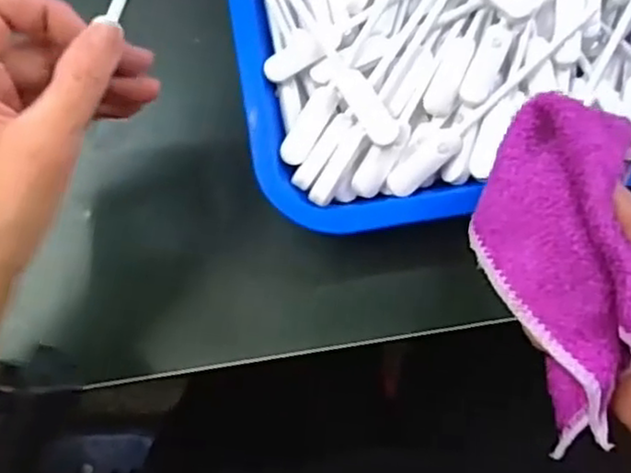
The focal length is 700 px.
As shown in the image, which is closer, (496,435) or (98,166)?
(98,166)

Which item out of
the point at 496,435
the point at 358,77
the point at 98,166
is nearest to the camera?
the point at 358,77

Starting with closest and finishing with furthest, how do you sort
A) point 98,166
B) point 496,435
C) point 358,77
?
point 358,77
point 98,166
point 496,435

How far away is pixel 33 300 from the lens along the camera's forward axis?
38.7 centimetres

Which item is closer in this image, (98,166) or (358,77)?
(358,77)

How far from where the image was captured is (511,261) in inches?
11.91

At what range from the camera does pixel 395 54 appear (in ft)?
1.202

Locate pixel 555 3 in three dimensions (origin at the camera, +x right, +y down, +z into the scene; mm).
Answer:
(131, -128, 371)

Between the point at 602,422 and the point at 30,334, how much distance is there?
0.285 meters

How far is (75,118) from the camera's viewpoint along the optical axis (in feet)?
0.912

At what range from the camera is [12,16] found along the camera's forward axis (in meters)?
0.276

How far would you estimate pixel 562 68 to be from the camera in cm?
37.0

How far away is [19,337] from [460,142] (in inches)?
10.12

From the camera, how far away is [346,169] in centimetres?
36.0

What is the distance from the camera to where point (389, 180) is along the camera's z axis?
36.5 cm

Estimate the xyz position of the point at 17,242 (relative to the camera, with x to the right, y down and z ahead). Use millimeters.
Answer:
(-119, 2, 279)

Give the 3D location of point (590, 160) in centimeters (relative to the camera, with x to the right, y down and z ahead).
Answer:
(11.5, -3.3, 29.2)

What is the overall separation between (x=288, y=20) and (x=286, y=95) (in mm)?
43

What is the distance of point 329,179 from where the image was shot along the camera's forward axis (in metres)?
0.354

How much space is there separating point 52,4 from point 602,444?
293 mm

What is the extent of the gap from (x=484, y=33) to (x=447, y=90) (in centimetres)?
3.6

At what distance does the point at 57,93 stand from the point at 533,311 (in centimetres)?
21.5
